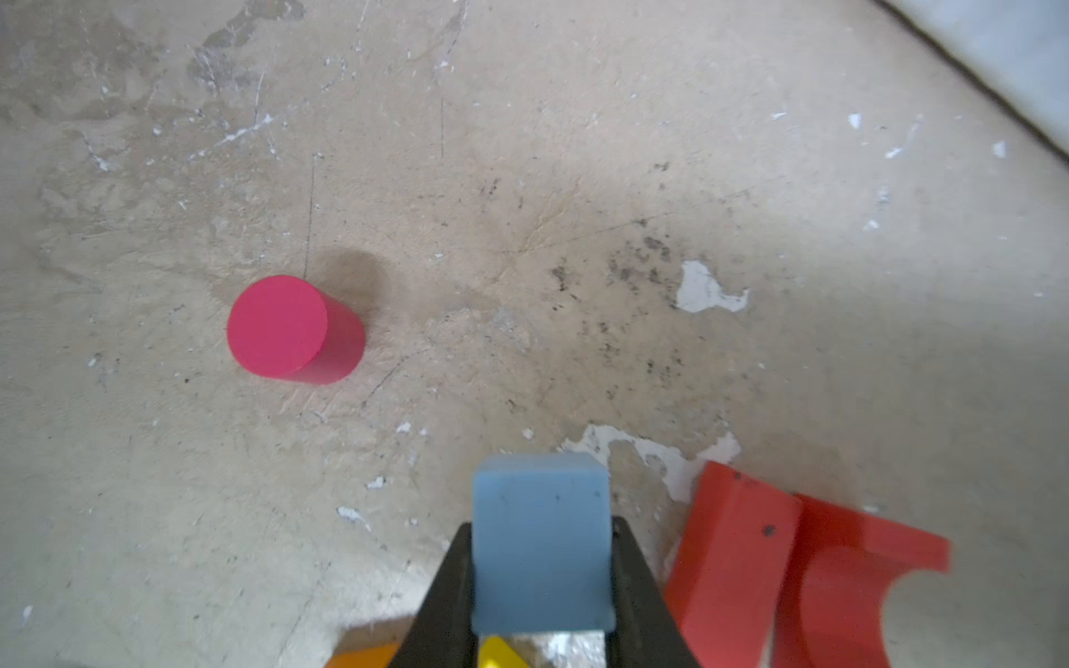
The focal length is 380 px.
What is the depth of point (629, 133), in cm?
16.5
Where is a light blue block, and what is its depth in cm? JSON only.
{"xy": [540, 513], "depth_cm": 8.1}
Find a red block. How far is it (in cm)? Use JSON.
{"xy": [721, 592], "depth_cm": 12.3}
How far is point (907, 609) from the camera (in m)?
0.14
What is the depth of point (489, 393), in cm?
14.3
